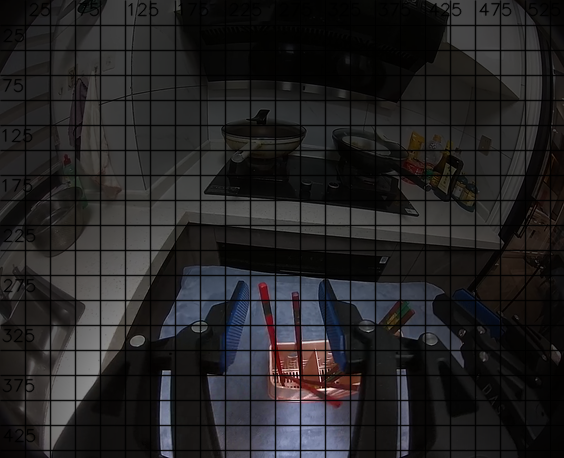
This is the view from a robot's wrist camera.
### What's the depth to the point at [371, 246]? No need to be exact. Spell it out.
sixty-five centimetres

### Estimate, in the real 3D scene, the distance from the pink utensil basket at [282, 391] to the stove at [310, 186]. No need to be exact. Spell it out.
sixty centimetres

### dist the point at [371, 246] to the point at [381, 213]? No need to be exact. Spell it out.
twelve centimetres

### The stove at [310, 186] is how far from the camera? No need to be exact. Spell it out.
seventy centimetres

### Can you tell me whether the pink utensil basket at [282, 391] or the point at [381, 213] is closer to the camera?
the pink utensil basket at [282, 391]

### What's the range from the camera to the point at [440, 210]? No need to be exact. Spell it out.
seventy-four centimetres

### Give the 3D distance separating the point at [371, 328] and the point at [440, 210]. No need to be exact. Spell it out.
ninety-three centimetres

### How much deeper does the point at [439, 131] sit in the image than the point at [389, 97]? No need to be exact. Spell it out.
twelve centimetres

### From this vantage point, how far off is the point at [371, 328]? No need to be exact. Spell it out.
seven centimetres

